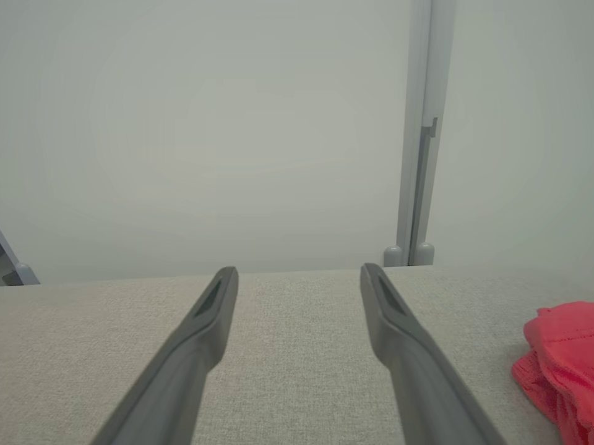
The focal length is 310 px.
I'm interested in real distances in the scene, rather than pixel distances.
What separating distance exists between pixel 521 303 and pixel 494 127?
375 mm

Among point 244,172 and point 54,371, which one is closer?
point 54,371

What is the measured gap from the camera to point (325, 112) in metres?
0.570

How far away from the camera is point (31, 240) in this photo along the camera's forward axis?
2.425 feet

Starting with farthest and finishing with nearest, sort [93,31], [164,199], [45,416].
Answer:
[164,199] → [93,31] → [45,416]

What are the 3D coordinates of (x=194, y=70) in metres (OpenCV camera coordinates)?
(-0.180, -0.266, 0.558)

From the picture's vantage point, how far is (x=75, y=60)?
561 millimetres

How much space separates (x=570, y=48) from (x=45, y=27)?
88.0 centimetres

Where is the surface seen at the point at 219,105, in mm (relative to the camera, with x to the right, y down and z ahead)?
(-142, -212, 579)

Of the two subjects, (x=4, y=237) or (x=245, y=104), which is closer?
(x=245, y=104)

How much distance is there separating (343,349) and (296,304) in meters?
0.082

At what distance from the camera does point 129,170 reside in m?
0.644

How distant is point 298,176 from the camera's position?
0.623 meters

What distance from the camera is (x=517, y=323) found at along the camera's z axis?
277mm

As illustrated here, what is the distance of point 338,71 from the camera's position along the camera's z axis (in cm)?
54.2

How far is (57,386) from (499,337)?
1.272 ft

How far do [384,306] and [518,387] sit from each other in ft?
0.711

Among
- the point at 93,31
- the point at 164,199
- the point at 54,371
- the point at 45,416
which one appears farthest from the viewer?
the point at 164,199

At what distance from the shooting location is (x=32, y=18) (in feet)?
1.754

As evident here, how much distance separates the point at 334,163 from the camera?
1.993ft

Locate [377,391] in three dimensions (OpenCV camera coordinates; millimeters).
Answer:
(61, 128, 221)

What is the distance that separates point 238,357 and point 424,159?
0.500m

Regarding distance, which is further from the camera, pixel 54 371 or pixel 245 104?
pixel 245 104
